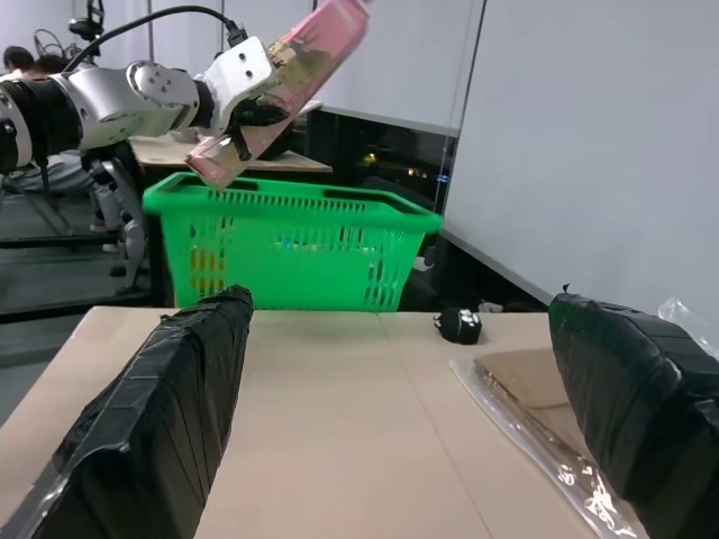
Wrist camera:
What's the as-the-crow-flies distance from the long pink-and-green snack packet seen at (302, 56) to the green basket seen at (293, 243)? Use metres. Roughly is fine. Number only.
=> 0.23
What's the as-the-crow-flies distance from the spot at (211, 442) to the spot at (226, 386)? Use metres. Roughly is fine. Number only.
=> 0.01
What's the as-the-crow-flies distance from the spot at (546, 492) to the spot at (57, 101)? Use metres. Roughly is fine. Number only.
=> 0.49
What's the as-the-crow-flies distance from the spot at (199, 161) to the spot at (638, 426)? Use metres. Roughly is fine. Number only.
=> 0.47
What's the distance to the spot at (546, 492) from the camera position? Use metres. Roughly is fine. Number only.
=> 0.37
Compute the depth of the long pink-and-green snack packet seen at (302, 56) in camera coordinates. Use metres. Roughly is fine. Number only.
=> 0.45
